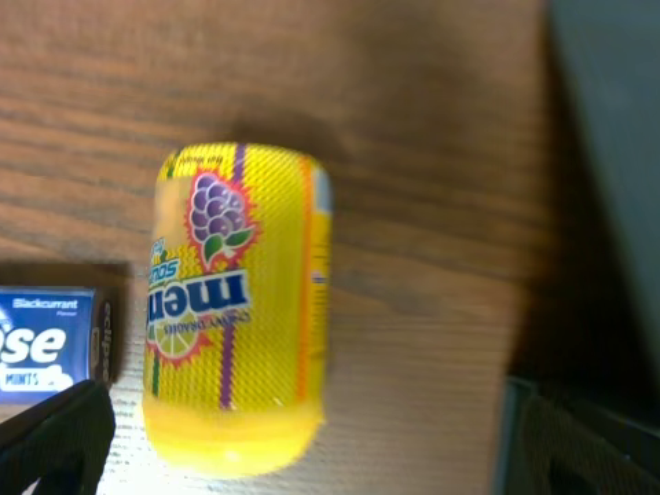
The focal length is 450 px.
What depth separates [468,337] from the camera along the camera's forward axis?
0.187 meters

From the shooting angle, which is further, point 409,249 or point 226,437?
point 409,249

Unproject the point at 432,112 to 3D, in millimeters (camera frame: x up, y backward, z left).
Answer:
(58, -192, -43)

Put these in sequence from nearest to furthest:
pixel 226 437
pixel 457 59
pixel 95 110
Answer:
pixel 226 437 < pixel 95 110 < pixel 457 59

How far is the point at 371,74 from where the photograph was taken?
189 millimetres

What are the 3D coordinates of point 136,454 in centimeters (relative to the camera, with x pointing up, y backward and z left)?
(-7.9, -16.6, 7.4)

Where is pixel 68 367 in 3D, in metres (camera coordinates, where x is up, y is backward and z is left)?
(-0.040, -0.144, 0.087)

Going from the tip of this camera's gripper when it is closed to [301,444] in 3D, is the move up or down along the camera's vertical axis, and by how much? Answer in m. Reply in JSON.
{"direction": "down", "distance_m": 0.024}

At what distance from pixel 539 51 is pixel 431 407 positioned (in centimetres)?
16.2

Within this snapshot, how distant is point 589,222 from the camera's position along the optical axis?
7.80 inches

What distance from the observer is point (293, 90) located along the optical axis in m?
0.184

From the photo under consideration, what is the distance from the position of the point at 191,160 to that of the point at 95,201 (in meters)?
0.070

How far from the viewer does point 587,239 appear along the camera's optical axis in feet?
0.648

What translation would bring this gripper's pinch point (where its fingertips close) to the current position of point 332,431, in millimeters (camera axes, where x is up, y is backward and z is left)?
(-39, -82, -5)

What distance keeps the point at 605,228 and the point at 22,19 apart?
0.846 ft

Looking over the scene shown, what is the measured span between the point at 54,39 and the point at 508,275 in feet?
0.685

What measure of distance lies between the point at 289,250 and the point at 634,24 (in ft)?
0.634

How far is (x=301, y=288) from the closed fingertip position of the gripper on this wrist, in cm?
4.0

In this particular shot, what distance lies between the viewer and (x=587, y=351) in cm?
19.4

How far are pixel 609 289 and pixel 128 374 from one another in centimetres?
20.4

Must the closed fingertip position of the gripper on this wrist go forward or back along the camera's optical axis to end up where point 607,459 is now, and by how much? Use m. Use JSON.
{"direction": "back", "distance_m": 0.026}

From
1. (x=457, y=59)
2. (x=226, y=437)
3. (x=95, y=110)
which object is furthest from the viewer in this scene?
(x=457, y=59)

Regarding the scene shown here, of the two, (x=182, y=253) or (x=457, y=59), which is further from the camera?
(x=457, y=59)

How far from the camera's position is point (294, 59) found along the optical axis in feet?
0.607

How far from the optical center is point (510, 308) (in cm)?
19.1

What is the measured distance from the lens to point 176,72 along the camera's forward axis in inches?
7.01

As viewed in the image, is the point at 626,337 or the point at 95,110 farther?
the point at 626,337
